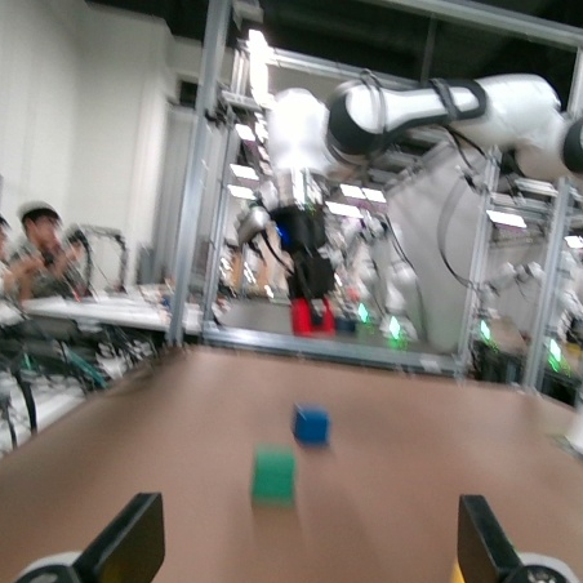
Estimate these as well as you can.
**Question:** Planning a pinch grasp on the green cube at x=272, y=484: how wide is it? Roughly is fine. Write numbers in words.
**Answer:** Forty-eight millimetres

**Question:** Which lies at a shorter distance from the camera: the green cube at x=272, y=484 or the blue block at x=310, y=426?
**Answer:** The green cube

